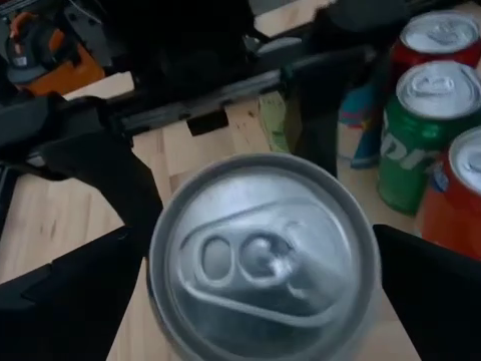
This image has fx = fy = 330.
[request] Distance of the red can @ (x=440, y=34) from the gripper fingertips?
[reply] 9.7 in from the fingertips.
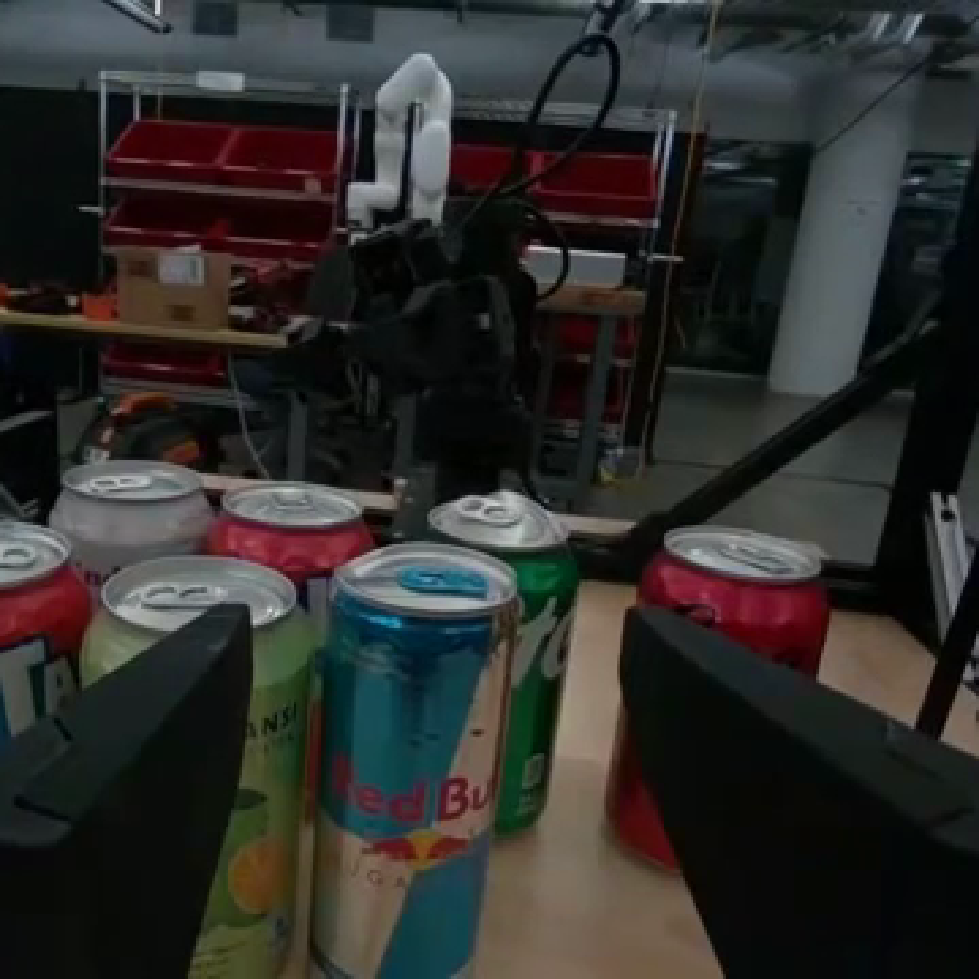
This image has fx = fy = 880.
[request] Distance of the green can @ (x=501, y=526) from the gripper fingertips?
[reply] 8.5 in from the fingertips.
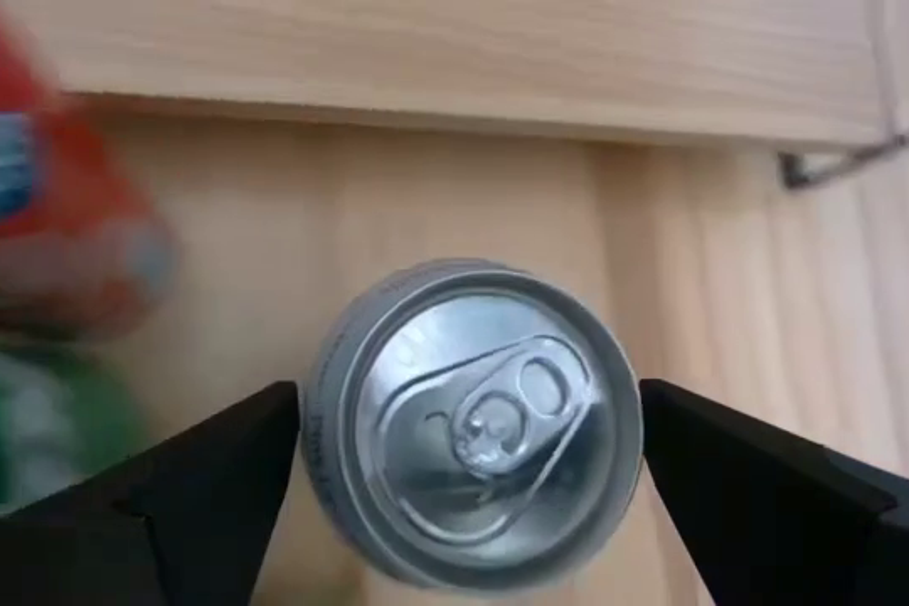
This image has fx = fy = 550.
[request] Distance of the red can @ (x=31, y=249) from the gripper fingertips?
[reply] 4.0 in from the fingertips.
